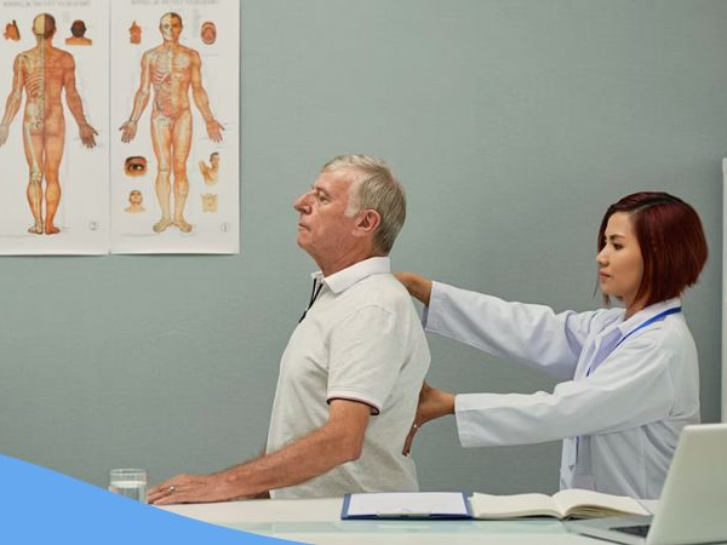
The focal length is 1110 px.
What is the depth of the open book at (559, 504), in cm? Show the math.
Endpoints: (470, 508), (639, 500)
Real span ≈ 28.9 cm
Span in the image = √((639 − 470)² + (508 − 500)²) = 169 px
Distance = focal length × real span / span in the image = 1110 × 28.9 / 169 = 189.8 cm
